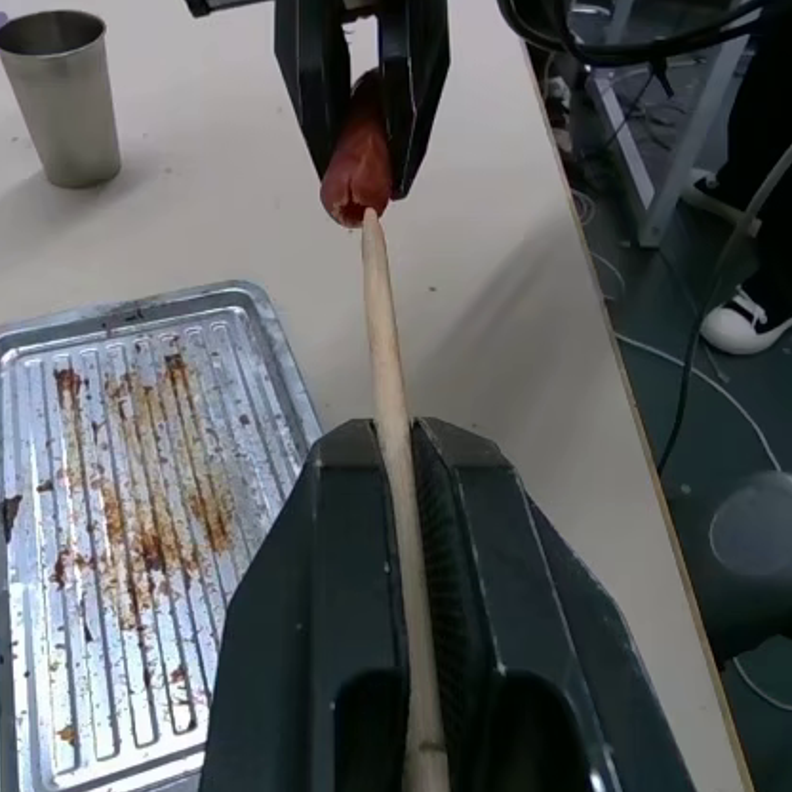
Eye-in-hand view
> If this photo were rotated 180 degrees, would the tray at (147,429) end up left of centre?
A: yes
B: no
B: no
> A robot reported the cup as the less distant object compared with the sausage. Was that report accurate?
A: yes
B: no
B: no
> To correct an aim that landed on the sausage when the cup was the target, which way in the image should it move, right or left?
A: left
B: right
A: left
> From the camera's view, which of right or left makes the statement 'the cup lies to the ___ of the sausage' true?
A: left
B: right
A: left
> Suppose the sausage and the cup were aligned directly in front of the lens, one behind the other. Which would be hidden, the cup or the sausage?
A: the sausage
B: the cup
B: the cup
